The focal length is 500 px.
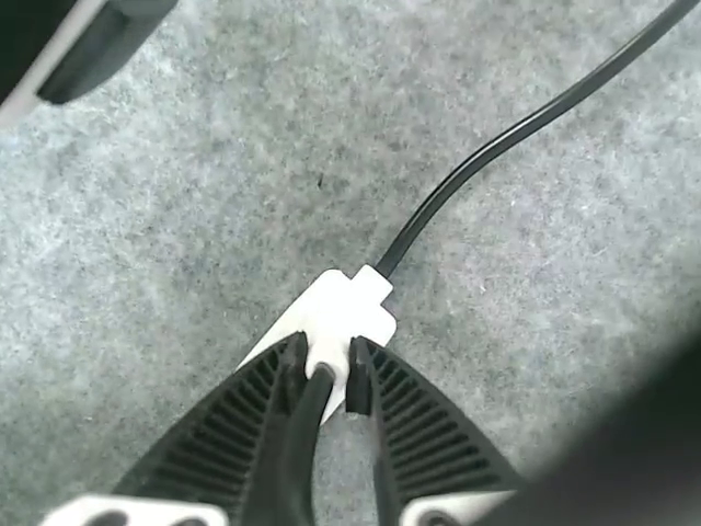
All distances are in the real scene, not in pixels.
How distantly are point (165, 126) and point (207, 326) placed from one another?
0.064m

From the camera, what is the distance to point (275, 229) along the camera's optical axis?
15.8cm

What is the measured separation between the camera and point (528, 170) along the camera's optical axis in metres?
0.164

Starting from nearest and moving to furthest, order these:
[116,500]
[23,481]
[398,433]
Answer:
[116,500]
[398,433]
[23,481]

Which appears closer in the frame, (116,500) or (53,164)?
(116,500)

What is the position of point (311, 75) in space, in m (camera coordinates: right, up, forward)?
(-0.011, 0.059, 0.161)

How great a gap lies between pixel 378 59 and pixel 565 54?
2.35 inches

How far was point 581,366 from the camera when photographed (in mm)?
158

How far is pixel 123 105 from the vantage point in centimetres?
15.6

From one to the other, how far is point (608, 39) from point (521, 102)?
0.107ft

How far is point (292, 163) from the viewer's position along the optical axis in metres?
0.159

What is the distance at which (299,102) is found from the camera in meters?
0.160

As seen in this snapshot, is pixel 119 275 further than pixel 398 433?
Yes

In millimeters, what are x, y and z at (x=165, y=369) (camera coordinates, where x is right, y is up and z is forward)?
(-56, -35, 155)

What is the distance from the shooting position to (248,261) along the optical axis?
0.157 metres

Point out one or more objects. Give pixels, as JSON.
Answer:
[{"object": "white plastic outlet socket", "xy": [341, 316]}]

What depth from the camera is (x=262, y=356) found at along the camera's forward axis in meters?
0.114

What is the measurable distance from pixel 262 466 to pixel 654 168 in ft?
0.486
